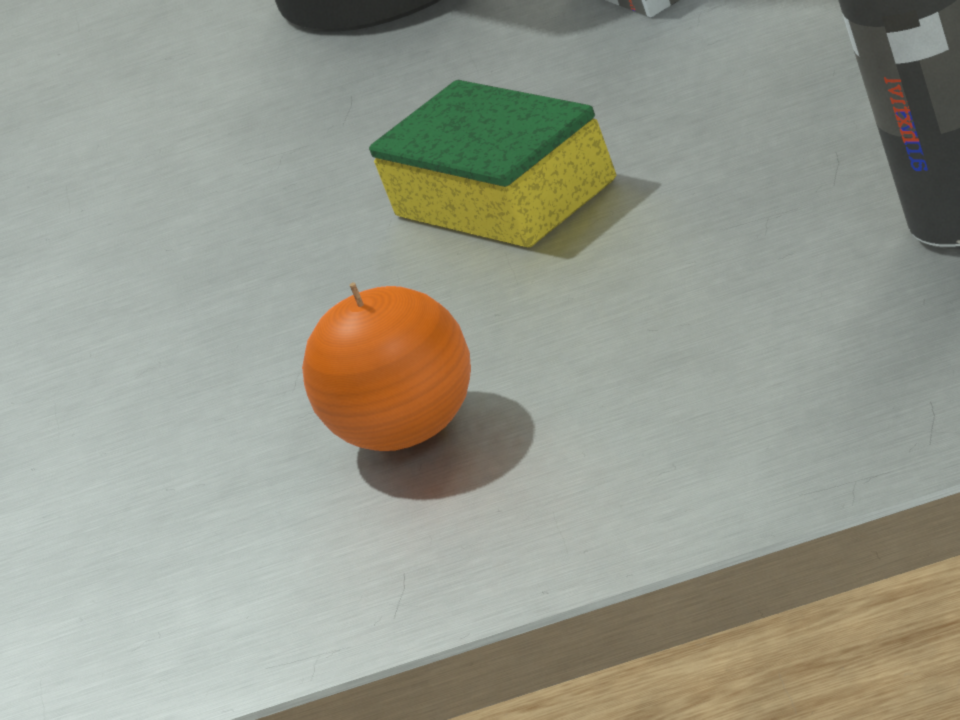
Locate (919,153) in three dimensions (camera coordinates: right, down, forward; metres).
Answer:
(0.173, -0.081, 1.353)

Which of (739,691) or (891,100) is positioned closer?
(891,100)

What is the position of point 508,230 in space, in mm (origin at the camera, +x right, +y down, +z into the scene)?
(12, -56, 1494)

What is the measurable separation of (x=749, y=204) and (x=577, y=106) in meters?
0.094

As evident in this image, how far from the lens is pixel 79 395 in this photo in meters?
1.516

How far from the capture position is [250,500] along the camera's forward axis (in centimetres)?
139.6

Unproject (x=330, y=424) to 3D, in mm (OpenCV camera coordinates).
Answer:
(-60, 26, 1372)

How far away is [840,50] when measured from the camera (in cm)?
155.2

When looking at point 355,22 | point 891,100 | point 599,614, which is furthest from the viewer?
point 355,22

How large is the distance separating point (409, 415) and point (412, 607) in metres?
0.096

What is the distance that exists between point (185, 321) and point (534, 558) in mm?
305

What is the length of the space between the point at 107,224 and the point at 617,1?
10.58 inches

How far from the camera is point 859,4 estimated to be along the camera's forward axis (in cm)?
132.4

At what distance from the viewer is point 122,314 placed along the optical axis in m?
1.567

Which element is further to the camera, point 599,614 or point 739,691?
point 739,691

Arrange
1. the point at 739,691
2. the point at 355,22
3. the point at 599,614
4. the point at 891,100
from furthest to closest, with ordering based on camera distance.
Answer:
the point at 739,691
the point at 355,22
the point at 891,100
the point at 599,614

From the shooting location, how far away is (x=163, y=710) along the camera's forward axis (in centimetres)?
129.1

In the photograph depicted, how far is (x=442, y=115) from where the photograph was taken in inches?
60.64

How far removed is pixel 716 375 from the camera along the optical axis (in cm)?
135.9

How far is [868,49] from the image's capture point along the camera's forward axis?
1.336m

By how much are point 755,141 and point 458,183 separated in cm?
13.2

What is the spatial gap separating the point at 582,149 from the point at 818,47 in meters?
0.135
